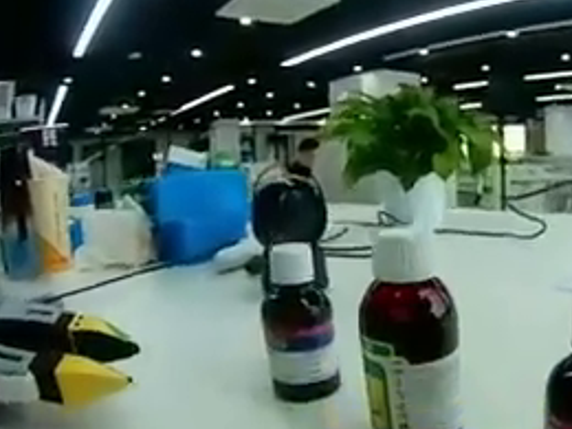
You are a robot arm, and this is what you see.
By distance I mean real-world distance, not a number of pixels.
Measure the straight-line distance from the spot at 537,53 to the spot at 542,291. No need to be exact. Write numbers in words.
Two hundred thirteen inches
Need depth of the spot at 500,357 from the camera. No need to be exact. Write numbers in words.
Twelve inches
Distance of the spot at 447,177 from camera < 58 inches? Write 1 for yes and 0 for no.
1
